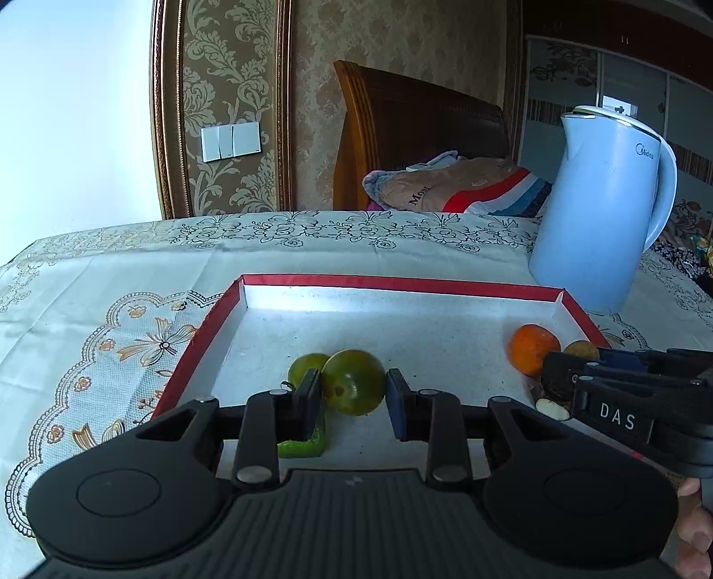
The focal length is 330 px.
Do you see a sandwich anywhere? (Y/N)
N

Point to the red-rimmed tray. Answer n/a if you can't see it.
(401,282)

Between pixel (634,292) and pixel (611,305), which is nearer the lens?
pixel (611,305)

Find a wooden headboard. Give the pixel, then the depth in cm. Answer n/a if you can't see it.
(401,133), 119.1 centimeters

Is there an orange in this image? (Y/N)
Y

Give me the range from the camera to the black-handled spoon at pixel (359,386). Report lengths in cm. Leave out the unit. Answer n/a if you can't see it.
n/a

